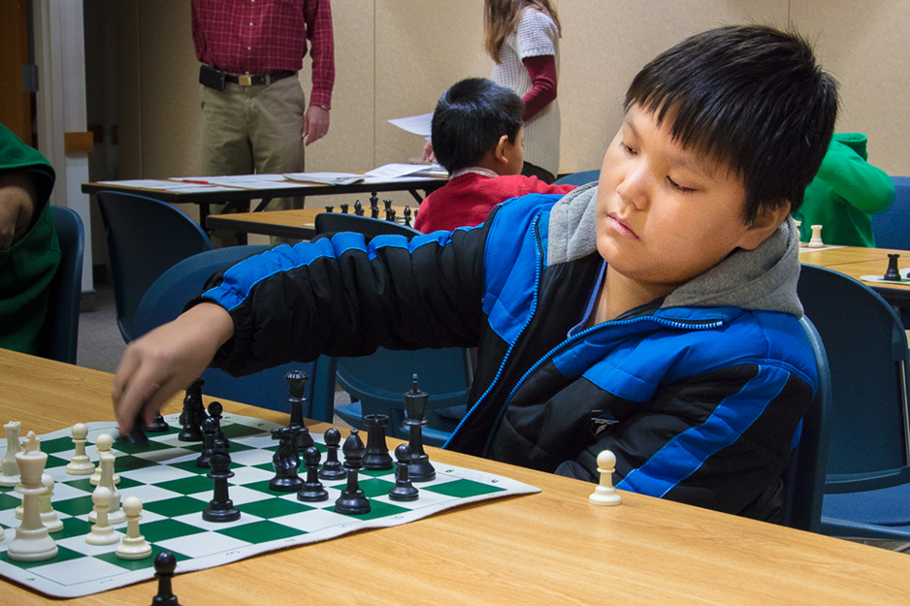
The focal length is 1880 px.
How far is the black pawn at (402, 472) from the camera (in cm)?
169.1
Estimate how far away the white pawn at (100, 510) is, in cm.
156.3
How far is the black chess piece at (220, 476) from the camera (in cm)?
162.3
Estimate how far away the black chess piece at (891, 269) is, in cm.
338.0
